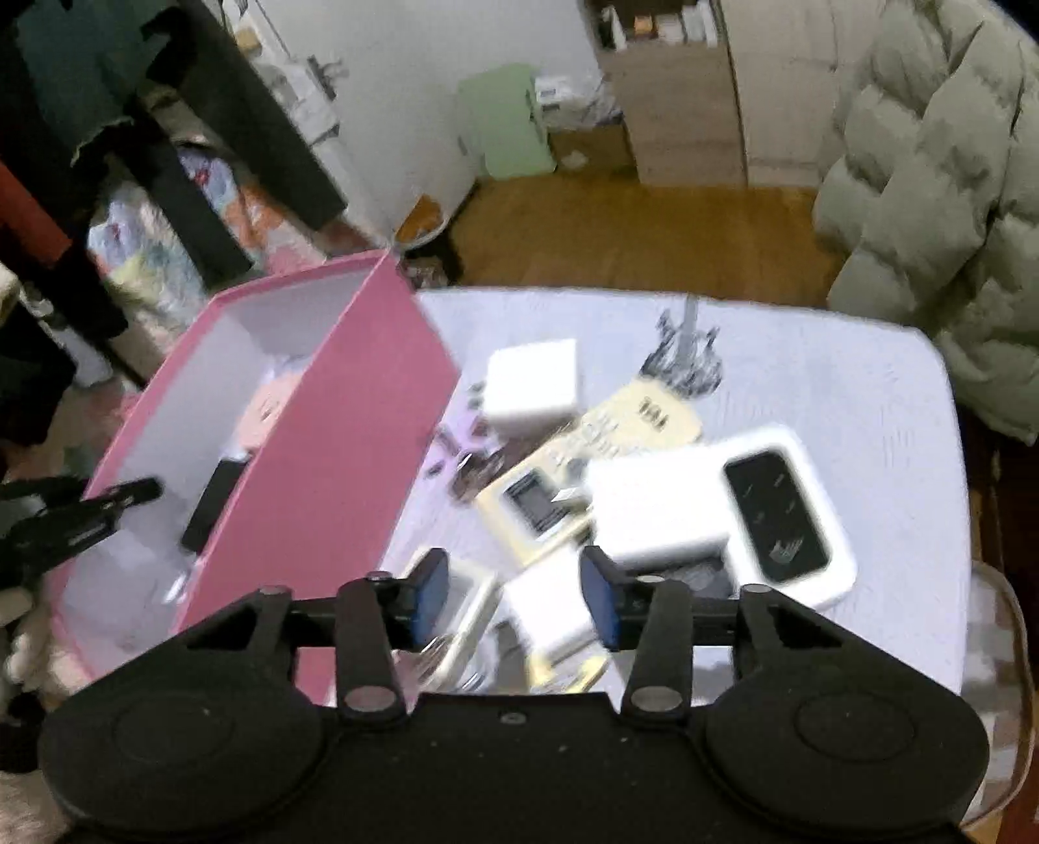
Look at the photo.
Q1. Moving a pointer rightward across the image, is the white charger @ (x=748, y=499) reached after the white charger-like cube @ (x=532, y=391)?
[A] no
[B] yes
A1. [B] yes

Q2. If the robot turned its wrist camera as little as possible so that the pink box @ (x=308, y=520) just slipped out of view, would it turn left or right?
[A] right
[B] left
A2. [A] right

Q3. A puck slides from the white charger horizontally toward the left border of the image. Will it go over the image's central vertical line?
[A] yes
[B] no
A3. [A] yes

